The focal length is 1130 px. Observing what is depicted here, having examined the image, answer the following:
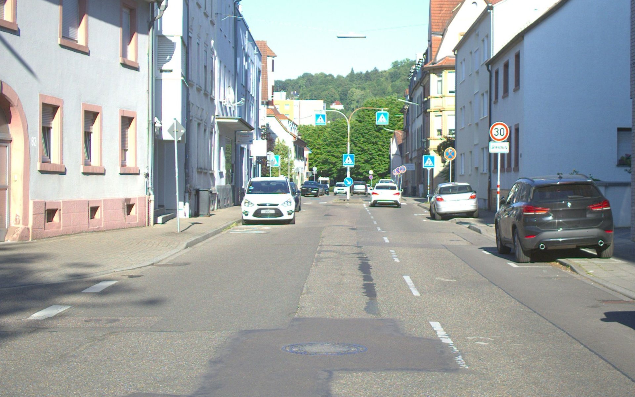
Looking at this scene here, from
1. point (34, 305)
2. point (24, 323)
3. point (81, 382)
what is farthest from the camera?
point (34, 305)

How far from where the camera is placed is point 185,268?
1963 cm

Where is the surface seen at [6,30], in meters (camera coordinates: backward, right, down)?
(-23.70, -6.46, -3.41)

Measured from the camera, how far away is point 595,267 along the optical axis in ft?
64.8

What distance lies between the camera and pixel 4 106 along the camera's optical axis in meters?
24.6

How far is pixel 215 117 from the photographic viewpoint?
46.8 meters

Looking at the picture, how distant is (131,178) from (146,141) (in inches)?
58.5

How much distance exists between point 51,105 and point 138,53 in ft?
21.1

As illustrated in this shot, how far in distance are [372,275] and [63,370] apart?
32.1ft

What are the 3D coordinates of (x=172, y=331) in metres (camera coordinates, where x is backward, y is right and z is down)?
(-11.47, -1.45, 1.38)

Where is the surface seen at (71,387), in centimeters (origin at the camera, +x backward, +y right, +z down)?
(-836, -180, 141)

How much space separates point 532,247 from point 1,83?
11.4 metres

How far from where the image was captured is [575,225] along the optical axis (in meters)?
20.6

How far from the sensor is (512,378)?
9.07 m

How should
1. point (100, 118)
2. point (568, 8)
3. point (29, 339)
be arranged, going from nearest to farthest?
point (29, 339) → point (100, 118) → point (568, 8)

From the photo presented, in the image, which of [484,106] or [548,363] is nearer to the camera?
[548,363]

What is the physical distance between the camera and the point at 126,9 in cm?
3063

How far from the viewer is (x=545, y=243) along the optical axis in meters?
20.7

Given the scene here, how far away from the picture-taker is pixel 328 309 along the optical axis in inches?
541

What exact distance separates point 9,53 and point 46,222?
13.0 ft

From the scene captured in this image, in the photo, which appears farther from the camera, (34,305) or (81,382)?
(34,305)

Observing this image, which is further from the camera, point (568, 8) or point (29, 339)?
point (568, 8)

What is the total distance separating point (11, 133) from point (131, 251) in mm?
4006
